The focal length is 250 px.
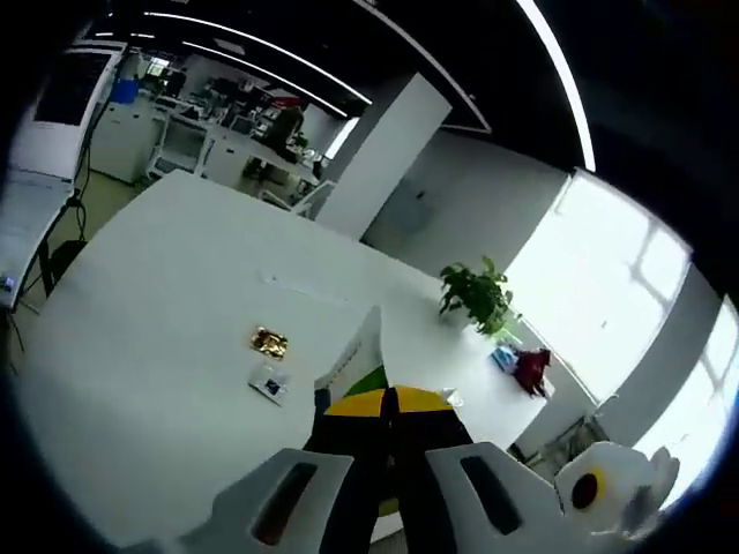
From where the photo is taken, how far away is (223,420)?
240 millimetres

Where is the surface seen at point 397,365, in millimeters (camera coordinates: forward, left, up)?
(599, -61, -228)

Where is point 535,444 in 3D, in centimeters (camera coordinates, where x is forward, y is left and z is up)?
(150.7, -151.9, -158.7)

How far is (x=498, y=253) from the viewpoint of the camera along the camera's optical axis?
2488 millimetres

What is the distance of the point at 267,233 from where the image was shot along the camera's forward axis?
77.5 centimetres

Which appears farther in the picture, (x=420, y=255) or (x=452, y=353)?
(x=420, y=255)

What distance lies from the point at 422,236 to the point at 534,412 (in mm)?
2789

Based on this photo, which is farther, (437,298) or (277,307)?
(437,298)

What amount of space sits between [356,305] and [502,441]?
24.88 inches

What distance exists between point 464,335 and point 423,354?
483 millimetres

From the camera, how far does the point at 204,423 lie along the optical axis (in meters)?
0.218

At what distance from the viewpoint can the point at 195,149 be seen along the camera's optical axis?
1.267 metres

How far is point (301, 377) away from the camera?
39.5cm

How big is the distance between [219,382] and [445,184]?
11.641 feet

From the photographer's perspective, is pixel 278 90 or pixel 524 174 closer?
pixel 524 174

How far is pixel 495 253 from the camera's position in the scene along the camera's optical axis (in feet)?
8.232

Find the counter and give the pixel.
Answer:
(150, 289)

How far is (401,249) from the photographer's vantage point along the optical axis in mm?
3536
